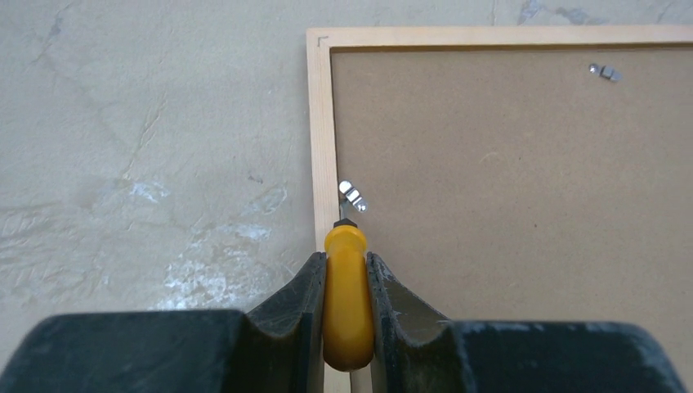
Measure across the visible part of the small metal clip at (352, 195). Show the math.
Actual size ≈ 2.4 cm
Endpoints: (340, 181), (365, 209)
Apparent size = √((365 − 340)² + (209 − 181)²) = 38 px
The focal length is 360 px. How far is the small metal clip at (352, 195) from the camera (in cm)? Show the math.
Distance = focal length × actual size ÷ apparent size = 360 × 2.4 ÷ 38 = 22.7 cm
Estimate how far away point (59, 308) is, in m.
0.206
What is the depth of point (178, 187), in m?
0.224
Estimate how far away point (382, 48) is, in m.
0.251
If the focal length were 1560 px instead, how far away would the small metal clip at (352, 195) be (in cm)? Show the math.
Distance = focal length × actual size ÷ apparent size = 1560 × 2.4 ÷ 38 = 98.5 cm
